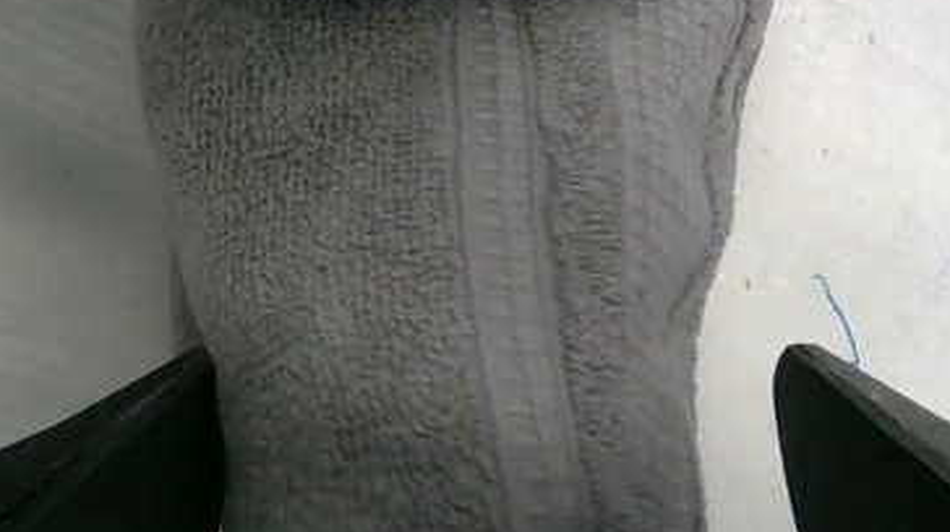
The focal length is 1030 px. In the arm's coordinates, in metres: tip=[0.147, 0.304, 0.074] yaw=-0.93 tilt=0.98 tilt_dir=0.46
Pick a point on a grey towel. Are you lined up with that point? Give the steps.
Grey towel: pixel (452, 181)
Where the gripper would land if lowered straight down: (507, 371)
Gap right in the image ≈ -0.013 m
Gap up in the image ≈ 0.025 m
Image right, in the arm's axes = (cos(yaw), sin(yaw)) = (cos(-0.93), sin(-0.93)) = (0.598, -0.802)
Image up, in the arm's axes = (-sin(yaw), cos(yaw)) = (0.802, 0.598)
Move = gap right × image right + gap up × image up = -0.013 × (0.598, -0.802) + 0.025 × (0.802, 0.598) = (0.012, 0.025) m
Target = tip + move = (0.147, 0.304) + (0.012, 0.025) = (0.159, 0.329) m
Distance to move = √(0.012² + 0.025²) = 0.028 m
Lined up (within 0.02 m)? 0.028 ≥ 0.02, so no
